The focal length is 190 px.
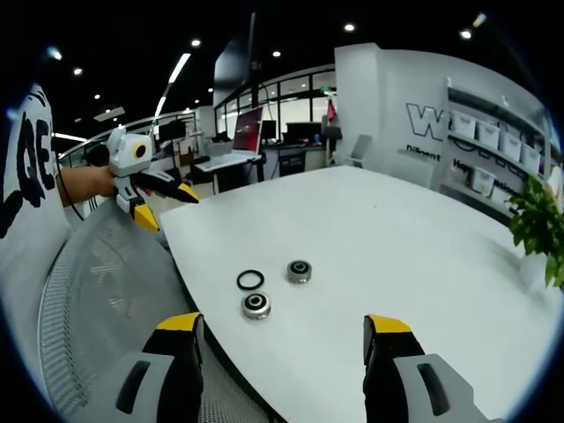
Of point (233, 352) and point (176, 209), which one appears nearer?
point (233, 352)

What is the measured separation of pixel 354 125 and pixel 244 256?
2.38 metres

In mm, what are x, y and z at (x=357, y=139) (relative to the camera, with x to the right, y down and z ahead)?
(940, -1089, 2091)

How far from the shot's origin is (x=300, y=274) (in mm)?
295

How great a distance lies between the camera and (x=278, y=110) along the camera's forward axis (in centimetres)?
349.4

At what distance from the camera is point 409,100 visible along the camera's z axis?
1476mm

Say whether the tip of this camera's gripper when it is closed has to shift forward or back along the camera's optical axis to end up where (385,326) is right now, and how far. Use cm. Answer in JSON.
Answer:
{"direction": "back", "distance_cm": 1.8}

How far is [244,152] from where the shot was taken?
85.2 cm

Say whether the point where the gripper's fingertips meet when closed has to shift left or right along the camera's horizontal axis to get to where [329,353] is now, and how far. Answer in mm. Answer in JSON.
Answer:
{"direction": "right", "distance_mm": 52}

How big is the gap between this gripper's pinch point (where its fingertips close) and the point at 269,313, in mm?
141

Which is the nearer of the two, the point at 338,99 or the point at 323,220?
the point at 323,220

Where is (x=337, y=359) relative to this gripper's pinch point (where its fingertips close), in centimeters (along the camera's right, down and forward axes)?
(6.1, 10.6, 5.4)

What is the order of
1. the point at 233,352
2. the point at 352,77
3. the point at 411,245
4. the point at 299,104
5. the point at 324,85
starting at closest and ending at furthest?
the point at 233,352 < the point at 411,245 < the point at 352,77 < the point at 324,85 < the point at 299,104

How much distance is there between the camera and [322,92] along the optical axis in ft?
8.90

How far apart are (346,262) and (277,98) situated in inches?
163.25

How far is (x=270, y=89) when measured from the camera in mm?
3405

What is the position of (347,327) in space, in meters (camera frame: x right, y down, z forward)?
(0.088, 0.143, 0.221)

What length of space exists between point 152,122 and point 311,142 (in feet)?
13.85

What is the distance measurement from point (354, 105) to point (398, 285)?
247.9 cm

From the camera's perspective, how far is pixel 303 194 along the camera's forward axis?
678 mm

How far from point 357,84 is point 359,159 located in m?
1.09

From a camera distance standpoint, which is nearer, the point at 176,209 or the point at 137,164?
the point at 137,164

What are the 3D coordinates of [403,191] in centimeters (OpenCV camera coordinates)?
(56.8, -15.6, 75.2)

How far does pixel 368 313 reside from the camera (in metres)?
0.24

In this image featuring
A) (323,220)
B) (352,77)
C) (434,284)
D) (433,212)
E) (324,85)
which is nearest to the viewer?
(434,284)

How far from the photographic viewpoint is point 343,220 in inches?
19.47

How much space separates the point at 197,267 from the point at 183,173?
3687 millimetres
